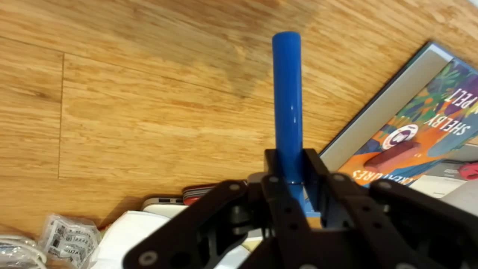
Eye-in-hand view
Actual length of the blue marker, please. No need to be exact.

Roughly 87mm

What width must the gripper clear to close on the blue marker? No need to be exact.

Roughly 16mm

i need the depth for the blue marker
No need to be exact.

Roughly 156mm

